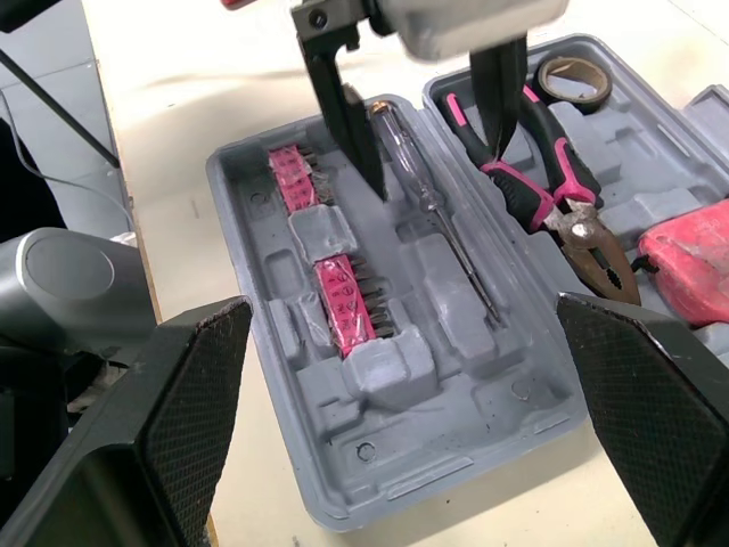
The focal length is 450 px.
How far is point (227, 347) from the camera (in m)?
0.085
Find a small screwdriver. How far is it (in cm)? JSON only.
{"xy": [411, 168], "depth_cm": 23.5}
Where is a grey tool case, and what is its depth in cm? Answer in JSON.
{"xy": [434, 405], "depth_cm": 18.6}
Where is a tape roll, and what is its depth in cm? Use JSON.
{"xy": [571, 68], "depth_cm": 26.3}
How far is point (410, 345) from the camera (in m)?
0.185
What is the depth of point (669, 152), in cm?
23.3
